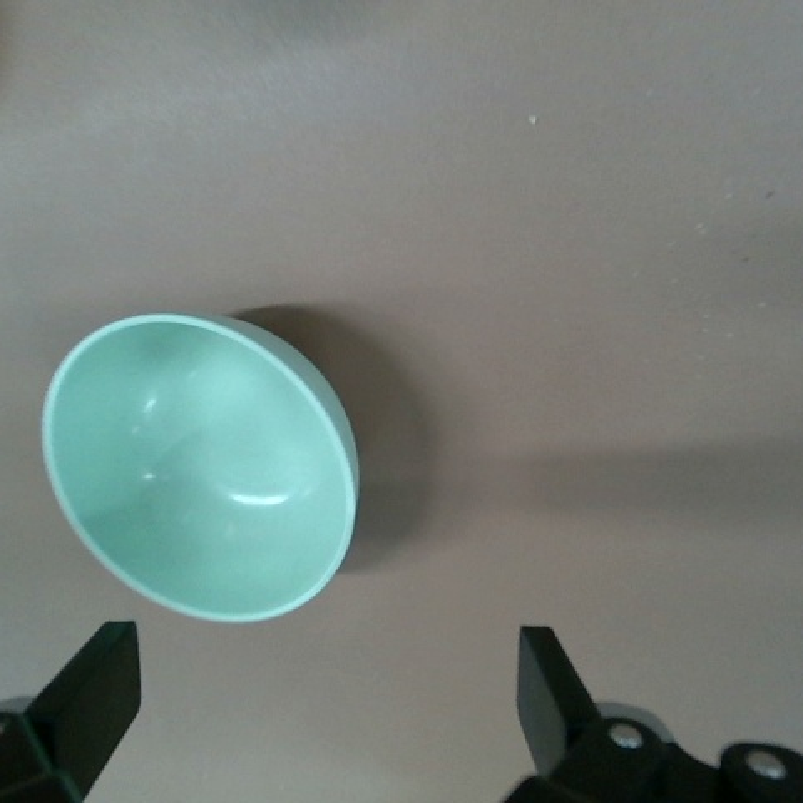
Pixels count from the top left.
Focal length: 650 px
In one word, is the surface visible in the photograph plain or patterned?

Plain

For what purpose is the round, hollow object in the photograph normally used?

It is normally used for holding or serving food.

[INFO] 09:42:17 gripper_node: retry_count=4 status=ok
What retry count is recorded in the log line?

The recorded retry count is 4.

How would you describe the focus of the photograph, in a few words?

Slightly soft

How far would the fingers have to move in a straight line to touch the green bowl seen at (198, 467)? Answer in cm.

around 17.4 centimetres

